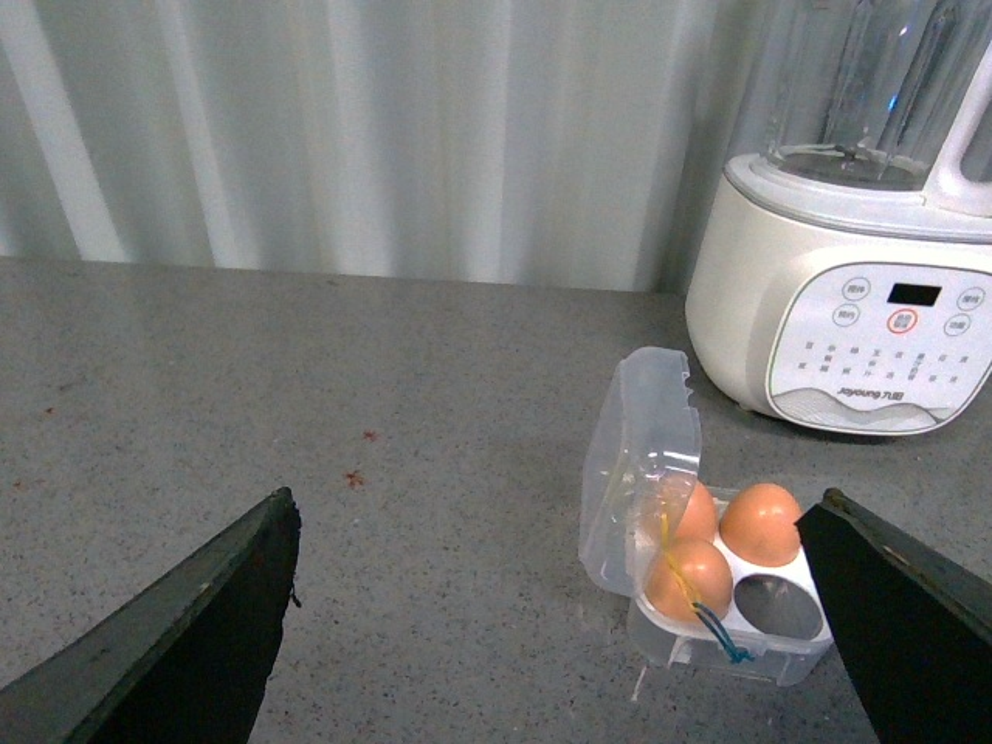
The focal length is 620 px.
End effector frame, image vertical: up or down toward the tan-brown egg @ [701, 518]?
down
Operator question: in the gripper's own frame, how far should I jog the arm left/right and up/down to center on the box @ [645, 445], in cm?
5.1 centimetres right, 7.6 centimetres down
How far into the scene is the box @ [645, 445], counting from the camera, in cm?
~24.5 centimetres
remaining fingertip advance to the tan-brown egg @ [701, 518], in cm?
~16.9 centimetres
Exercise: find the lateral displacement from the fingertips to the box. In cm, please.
5.1 centimetres right
